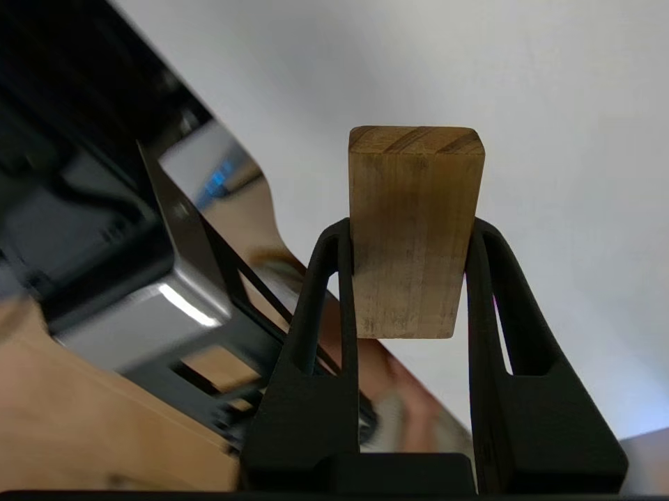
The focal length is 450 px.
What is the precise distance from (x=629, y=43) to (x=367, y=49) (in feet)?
0.482

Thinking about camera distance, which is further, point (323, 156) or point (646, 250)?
point (646, 250)

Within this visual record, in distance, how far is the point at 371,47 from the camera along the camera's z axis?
246 millimetres

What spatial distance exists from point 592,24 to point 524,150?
7.7 centimetres

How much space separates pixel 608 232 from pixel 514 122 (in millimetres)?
122

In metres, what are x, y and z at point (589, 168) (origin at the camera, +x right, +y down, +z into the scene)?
(0.169, -0.055, 0.288)

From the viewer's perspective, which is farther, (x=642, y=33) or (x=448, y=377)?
(x=448, y=377)

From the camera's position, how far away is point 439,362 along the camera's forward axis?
15.15 inches

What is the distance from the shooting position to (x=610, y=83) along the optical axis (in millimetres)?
255

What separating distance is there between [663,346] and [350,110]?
0.364m

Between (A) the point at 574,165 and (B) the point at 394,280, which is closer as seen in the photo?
(B) the point at 394,280

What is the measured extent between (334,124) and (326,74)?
0.029m

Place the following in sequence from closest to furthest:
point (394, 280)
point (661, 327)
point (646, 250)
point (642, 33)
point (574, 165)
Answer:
point (394, 280) → point (642, 33) → point (574, 165) → point (646, 250) → point (661, 327)

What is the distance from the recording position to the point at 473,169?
0.367 ft

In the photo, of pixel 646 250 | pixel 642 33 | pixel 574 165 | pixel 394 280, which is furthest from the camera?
pixel 646 250

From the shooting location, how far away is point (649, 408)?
44.0 cm

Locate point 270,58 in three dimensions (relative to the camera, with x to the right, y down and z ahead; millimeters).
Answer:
(-35, -106, 250)

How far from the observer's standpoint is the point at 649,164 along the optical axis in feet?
0.936

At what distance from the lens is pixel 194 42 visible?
0.245 metres

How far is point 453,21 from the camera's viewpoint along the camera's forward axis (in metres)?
0.237

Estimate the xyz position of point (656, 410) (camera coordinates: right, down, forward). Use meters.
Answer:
(0.334, 0.166, 0.440)

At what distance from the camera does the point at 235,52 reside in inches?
9.78

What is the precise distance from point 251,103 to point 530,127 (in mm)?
170
